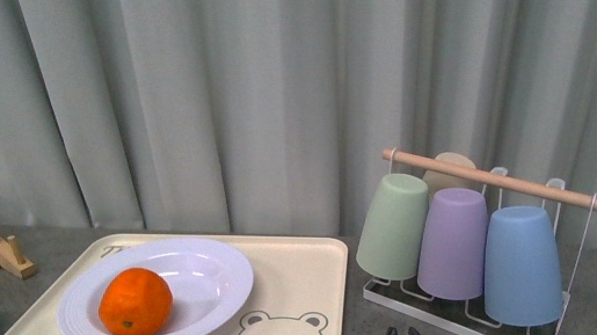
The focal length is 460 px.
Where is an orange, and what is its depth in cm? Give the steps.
Position in the image: (136, 304)
Endpoints: (106, 289), (166, 319)
Apparent span = sqrt((166 - 106)**2 + (319 - 289)**2) = 67 px
Physical span ~ 7.0 cm
Distance = focal length * physical span / apparent span = 460 * 7.0 / 67 = 48.1 cm
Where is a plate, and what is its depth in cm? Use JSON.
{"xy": [208, 275], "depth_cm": 63.3}
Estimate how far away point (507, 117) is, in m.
0.676
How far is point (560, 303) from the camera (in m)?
0.464
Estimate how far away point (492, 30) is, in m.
0.587
